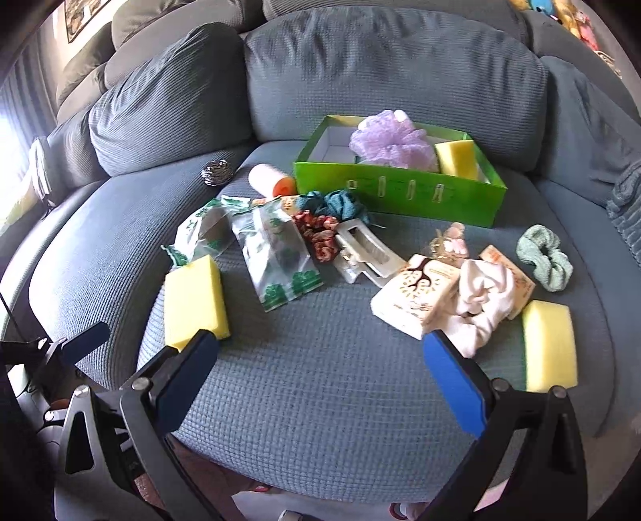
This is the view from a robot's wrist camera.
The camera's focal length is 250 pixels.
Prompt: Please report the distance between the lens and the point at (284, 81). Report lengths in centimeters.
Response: 36.7 centimeters

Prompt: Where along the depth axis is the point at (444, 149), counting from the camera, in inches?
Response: 10.6 inches

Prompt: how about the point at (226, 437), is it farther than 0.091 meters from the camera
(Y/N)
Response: Y

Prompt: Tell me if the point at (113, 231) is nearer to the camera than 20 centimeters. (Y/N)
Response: N

